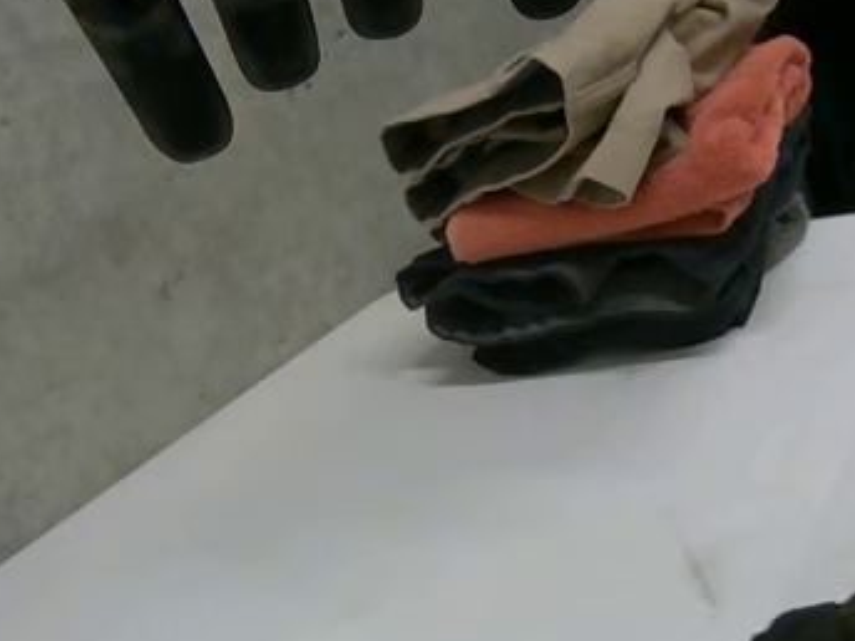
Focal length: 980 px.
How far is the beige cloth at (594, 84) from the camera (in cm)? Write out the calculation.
Real size ≈ 8.5 cm
Edge pixels: (561, 32), (646, 166)
Size in pixels = sqrt((646 - 561)^2 + (166 - 32)^2) = 159 px
Depth = focal length * real size / size in pixels = 980 * 8.5 / 159 = 52.4 cm
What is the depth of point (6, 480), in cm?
65.8
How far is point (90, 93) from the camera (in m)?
0.724
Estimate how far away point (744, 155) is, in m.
0.518
